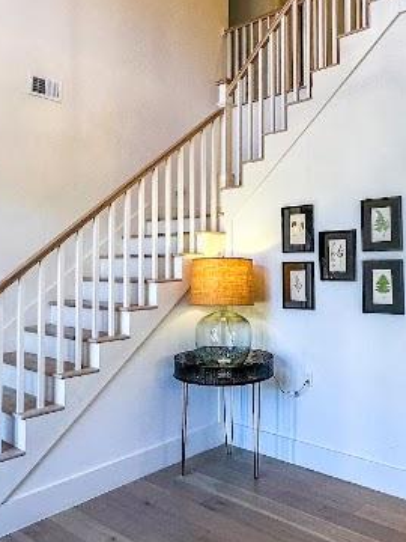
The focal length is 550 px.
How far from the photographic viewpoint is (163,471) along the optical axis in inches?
173

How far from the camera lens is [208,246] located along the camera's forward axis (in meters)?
4.68

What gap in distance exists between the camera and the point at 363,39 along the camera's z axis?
3745mm

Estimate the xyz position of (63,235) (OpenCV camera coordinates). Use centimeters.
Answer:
(-89, -26, 374)

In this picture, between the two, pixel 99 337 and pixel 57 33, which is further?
pixel 57 33

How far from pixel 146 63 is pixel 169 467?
12.3 feet

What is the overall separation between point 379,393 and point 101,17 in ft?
13.5

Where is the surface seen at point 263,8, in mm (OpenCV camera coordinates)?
(863, -3785, 7410)

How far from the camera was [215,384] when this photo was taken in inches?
156

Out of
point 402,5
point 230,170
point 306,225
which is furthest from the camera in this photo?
point 230,170

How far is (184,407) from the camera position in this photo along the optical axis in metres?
4.39

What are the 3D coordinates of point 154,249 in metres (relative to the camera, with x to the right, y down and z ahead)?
(-0.35, -0.19, 4.20)

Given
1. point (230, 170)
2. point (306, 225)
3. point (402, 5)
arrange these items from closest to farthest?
point (402, 5) → point (306, 225) → point (230, 170)

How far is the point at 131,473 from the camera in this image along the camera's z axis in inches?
168

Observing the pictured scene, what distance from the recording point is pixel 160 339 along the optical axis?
434 centimetres

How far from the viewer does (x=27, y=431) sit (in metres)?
3.63

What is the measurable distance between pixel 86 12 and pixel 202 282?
9.34ft

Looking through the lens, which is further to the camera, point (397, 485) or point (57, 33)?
point (57, 33)

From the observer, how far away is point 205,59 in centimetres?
632

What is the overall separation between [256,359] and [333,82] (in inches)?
84.6

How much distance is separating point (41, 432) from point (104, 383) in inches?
19.2

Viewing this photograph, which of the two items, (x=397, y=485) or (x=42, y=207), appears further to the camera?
(x=42, y=207)

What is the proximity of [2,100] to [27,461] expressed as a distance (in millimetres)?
2651
